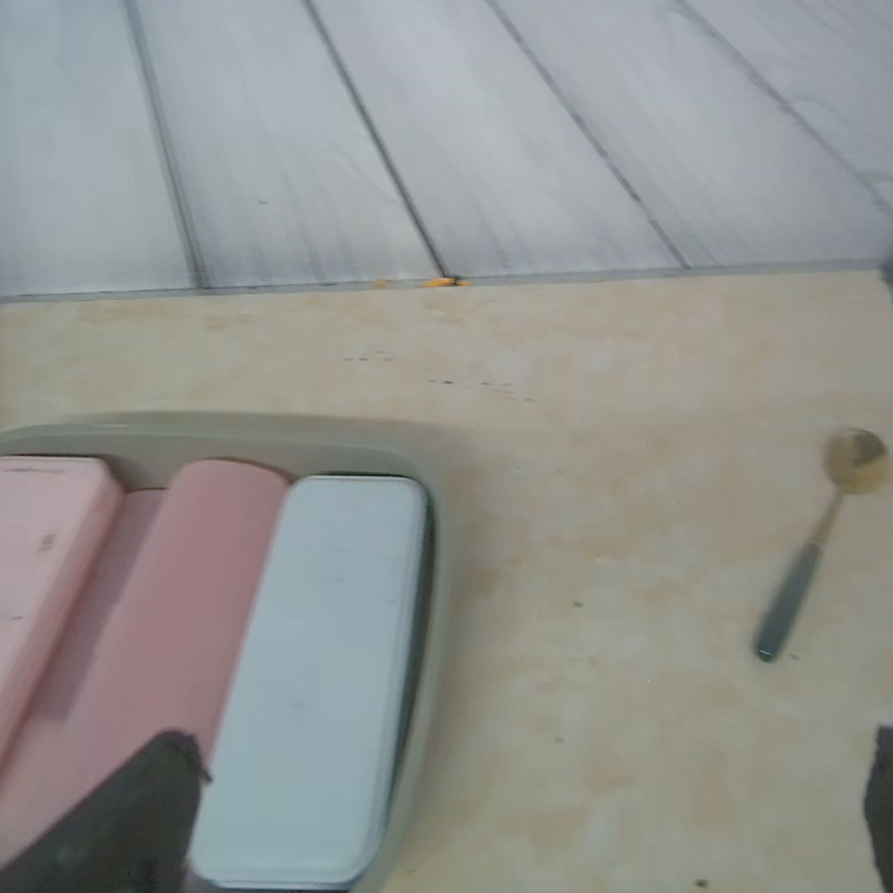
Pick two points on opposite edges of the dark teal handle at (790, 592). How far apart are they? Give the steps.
True span: about 8.3 cm
Edges: (761, 659), (813, 542)
Span in the image = sqrt((813 - 761)^2 + (659 - 542)^2) = 128 px
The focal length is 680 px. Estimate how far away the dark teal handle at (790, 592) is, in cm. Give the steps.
Distance from the camera = focal length * true span / span in the image = 680 * 8.3 / 128 = 44.1 cm
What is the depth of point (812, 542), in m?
0.458
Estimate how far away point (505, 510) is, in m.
0.482
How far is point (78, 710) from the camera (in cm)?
36.7
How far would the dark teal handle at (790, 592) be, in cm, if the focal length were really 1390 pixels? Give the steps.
Distance from the camera = focal length * true span / span in the image = 1390 * 8.3 / 128 = 90.1 cm
